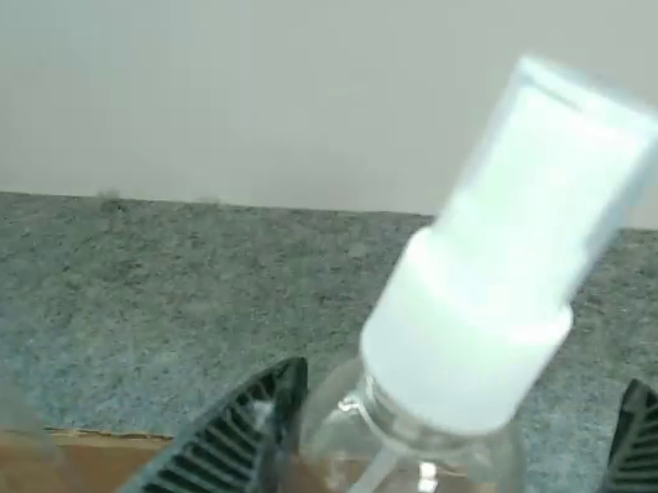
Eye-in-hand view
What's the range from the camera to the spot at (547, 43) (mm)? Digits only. 228
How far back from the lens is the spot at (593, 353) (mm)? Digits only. 210
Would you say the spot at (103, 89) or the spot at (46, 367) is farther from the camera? spot at (103, 89)
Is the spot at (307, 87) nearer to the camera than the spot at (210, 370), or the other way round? spot at (210, 370)
